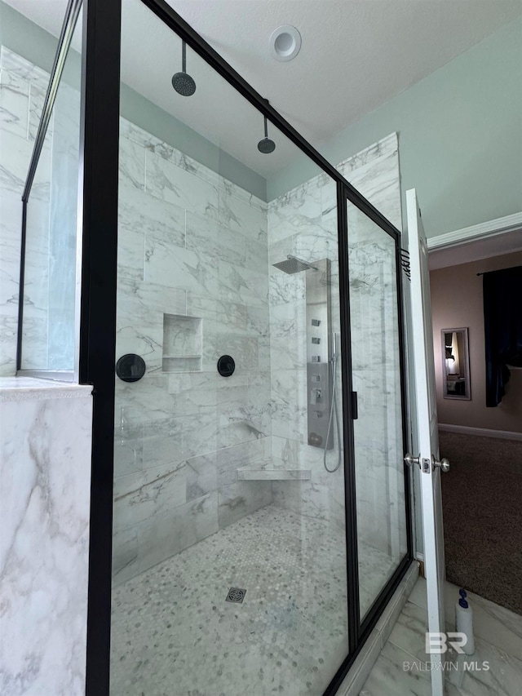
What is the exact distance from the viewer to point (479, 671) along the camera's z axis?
1.16m

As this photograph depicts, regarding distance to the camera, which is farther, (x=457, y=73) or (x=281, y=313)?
(x=457, y=73)

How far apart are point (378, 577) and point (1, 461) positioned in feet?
5.79

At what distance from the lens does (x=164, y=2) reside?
697 mm

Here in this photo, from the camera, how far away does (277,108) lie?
196 centimetres

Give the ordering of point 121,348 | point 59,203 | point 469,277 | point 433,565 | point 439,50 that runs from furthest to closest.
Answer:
1. point 469,277
2. point 439,50
3. point 433,565
4. point 59,203
5. point 121,348

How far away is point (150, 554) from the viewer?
76cm

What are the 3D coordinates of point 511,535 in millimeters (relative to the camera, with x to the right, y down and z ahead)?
(1734, 1297, 1990)

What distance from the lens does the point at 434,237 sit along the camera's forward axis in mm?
1700

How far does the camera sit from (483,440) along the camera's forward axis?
4.24 meters

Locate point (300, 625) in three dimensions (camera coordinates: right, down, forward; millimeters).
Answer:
(150, 1051, 1091)

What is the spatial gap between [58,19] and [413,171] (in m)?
1.88

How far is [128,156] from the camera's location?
0.66 m

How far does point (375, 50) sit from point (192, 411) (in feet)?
7.01

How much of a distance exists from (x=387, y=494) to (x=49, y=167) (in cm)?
210

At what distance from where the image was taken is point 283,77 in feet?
5.65

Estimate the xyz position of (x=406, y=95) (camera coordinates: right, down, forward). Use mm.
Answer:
(916, -1586, 1812)

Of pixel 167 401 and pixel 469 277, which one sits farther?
pixel 469 277

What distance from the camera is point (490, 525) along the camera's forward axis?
2.12m

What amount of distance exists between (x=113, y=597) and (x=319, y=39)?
2.41m

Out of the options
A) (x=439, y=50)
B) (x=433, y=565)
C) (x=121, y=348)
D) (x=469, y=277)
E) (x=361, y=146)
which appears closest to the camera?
(x=121, y=348)

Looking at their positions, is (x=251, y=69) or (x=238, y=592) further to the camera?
(x=251, y=69)

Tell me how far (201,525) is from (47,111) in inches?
59.4
